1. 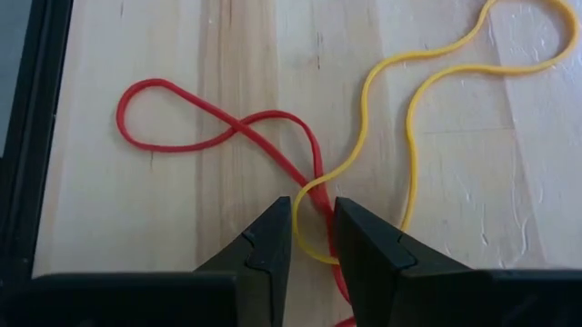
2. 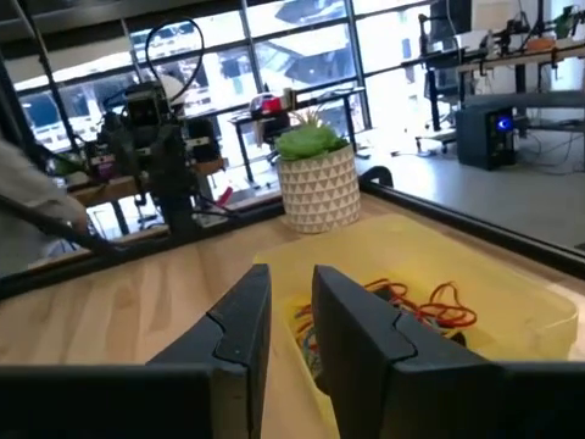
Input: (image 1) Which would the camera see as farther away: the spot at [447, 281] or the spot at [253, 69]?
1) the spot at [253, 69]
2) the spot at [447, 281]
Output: 1)
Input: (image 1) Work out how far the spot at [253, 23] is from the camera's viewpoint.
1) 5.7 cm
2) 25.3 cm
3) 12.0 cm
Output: 3)
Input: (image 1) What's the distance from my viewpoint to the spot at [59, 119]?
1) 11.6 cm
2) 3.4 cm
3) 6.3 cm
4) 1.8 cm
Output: 1)
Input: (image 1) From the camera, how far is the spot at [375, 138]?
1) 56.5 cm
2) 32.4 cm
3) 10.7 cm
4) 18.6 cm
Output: 3)
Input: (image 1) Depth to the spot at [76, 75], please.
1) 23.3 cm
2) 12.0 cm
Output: 2)
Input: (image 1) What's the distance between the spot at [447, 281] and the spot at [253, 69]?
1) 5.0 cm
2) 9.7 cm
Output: 2)
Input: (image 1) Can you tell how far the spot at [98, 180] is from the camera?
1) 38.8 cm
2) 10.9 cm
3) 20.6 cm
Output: 2)
